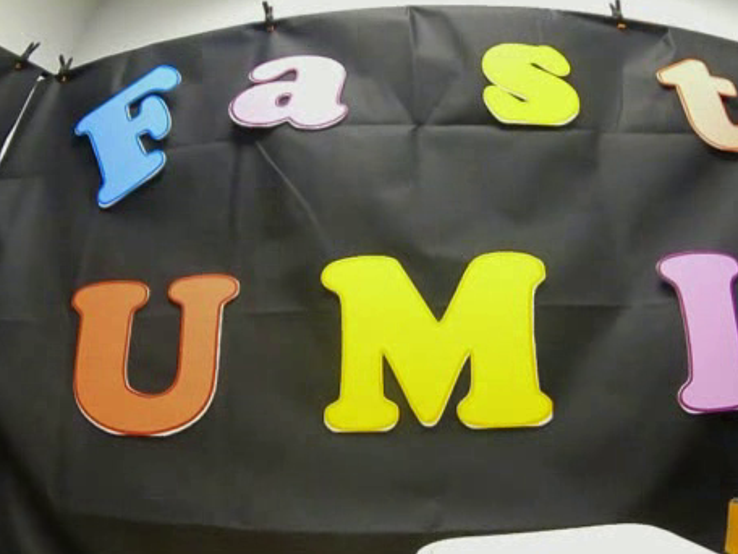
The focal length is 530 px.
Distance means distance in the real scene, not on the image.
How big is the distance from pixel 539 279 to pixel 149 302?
0.586m

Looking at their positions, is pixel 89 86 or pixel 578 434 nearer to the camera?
pixel 578 434

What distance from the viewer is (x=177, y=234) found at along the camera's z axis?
0.803m

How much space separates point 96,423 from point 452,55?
0.962 m

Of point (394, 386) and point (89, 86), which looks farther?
point (89, 86)

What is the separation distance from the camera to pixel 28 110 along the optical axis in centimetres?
95.8

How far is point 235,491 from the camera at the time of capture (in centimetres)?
62.4

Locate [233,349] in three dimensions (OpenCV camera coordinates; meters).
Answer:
(-0.193, 0.111, 0.713)

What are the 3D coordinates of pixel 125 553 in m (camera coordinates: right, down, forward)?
(-0.364, 0.430, 0.586)

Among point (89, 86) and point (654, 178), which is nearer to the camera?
point (654, 178)

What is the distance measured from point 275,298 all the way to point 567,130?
1.983 feet

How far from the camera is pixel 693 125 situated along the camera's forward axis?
82.5cm

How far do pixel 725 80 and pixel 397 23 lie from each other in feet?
2.230

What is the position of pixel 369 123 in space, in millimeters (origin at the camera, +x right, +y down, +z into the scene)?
(1, -305, 866)

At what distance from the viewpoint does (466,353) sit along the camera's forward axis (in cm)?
69.0

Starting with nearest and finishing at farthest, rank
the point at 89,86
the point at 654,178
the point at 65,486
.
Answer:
the point at 65,486, the point at 654,178, the point at 89,86

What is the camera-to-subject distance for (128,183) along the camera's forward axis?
0.856m

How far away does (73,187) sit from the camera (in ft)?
2.800

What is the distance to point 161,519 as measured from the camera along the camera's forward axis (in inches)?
23.96

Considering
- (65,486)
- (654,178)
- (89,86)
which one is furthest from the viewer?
(89,86)

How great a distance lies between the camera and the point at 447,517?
603 millimetres

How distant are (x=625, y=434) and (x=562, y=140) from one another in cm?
56.6

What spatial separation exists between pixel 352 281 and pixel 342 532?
1.295 feet
